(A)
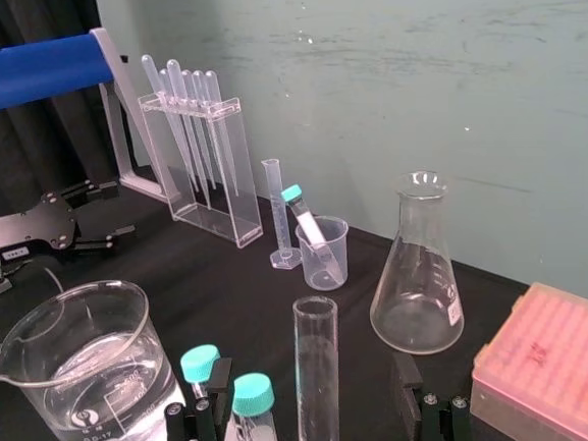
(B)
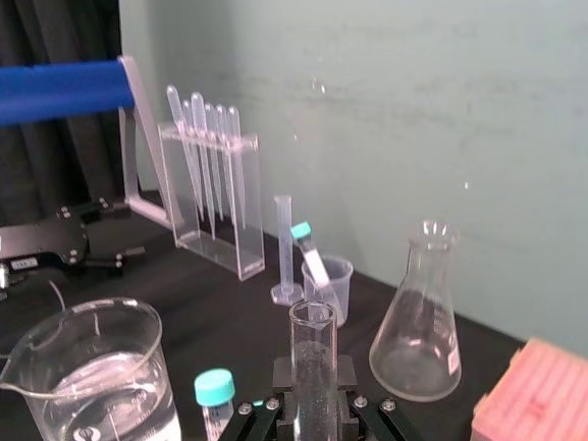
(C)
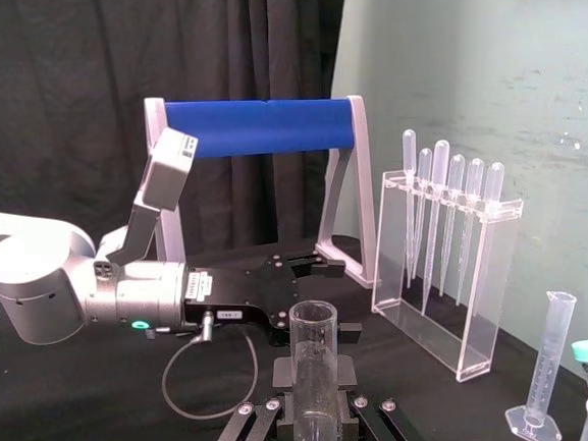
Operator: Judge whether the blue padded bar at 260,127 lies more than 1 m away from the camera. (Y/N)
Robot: N.
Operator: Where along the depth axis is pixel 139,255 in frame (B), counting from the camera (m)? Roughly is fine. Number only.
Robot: 0.42
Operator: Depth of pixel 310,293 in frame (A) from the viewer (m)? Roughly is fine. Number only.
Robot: 0.45
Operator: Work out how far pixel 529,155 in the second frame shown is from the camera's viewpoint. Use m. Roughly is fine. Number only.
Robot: 0.61
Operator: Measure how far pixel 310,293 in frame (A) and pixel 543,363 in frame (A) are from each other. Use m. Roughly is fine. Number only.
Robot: 0.23
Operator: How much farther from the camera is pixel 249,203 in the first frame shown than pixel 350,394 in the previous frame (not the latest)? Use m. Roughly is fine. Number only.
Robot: 0.39
